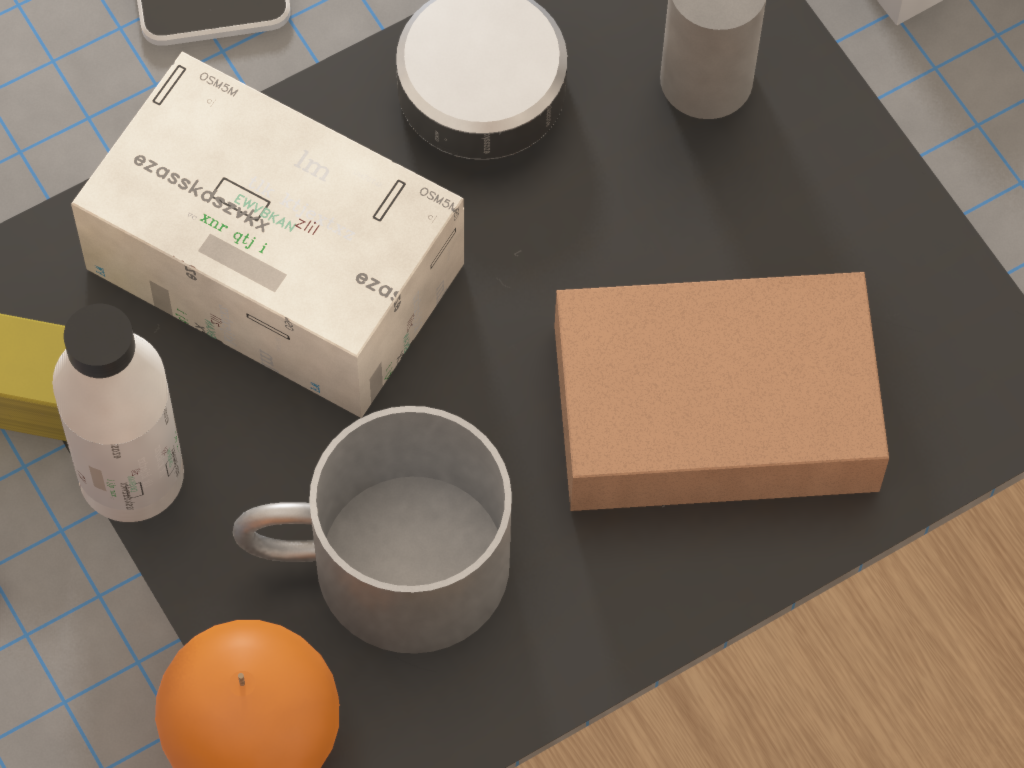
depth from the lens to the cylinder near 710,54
Approximately 1.58 m
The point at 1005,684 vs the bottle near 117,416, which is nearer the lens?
The bottle near 117,416
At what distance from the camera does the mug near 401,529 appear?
Approximately 1.53 m
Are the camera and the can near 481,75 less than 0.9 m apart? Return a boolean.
False
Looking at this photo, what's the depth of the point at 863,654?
Approximately 2.42 m
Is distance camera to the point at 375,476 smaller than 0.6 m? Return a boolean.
False
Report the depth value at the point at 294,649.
Approximately 1.44 m
